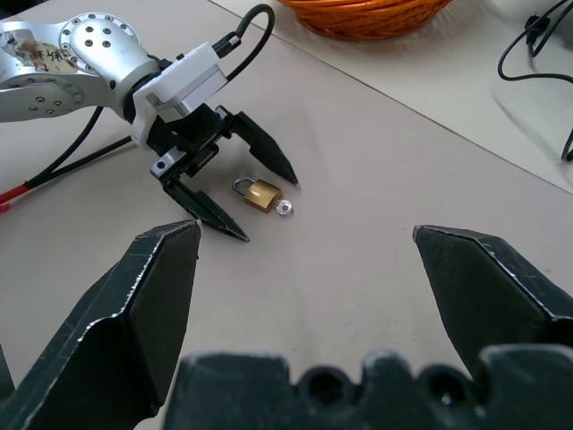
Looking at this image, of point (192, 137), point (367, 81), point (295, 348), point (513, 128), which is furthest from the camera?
point (367, 81)

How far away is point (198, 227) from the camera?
0.339ft

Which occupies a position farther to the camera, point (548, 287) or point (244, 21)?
point (244, 21)

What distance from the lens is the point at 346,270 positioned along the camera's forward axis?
0.817 ft

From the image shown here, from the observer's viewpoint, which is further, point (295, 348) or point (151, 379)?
point (295, 348)

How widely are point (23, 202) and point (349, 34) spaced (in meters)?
0.378

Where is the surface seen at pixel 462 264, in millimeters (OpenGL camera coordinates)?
(40, -12, -79)

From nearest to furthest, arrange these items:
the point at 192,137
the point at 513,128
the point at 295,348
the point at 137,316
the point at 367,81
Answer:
the point at 137,316
the point at 295,348
the point at 192,137
the point at 513,128
the point at 367,81

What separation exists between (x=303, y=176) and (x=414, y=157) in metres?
0.099

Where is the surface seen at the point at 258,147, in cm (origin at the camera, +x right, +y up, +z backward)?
(-2.0, 5.5, -29.5)

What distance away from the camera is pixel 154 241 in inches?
2.90

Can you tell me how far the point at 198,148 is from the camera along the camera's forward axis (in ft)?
0.860

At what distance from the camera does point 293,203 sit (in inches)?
11.27

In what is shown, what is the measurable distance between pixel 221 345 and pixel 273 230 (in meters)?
0.091

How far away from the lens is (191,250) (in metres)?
0.095

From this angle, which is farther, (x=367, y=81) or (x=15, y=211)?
(x=367, y=81)

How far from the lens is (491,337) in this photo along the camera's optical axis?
69 millimetres

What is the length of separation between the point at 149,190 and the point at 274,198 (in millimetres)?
107

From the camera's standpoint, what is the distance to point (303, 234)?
268mm

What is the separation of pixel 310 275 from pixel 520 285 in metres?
0.189

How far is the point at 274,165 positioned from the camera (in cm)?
29.6

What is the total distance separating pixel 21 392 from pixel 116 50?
0.840 ft

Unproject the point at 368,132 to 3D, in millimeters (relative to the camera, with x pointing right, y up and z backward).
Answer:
(80, 76, -332)
